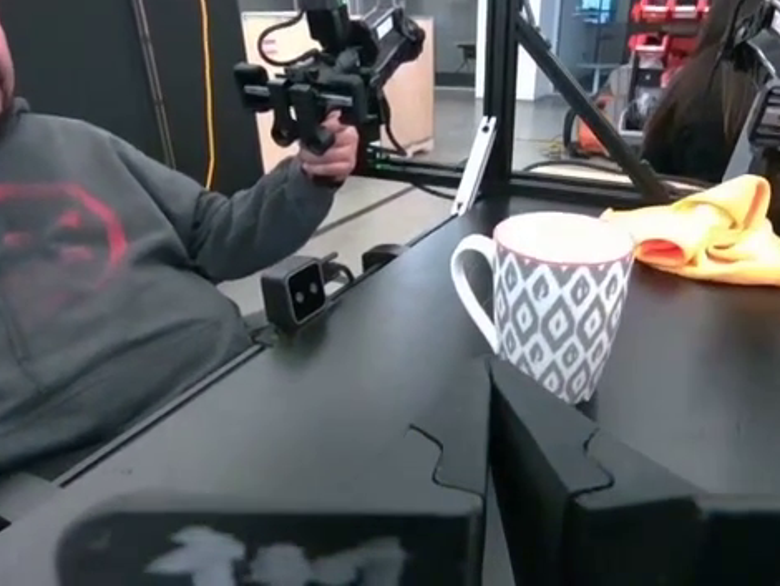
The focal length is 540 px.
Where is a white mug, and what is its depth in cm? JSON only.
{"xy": [556, 254], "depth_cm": 30.3}
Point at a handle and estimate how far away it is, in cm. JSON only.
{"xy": [480, 244], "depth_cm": 34.3}
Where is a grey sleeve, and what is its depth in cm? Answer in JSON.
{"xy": [243, 229], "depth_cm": 83.5}
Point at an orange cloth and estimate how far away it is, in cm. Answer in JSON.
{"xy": [704, 236], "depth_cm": 53.4}
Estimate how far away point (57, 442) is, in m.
0.570
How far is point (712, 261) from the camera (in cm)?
52.2
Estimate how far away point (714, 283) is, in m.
0.510
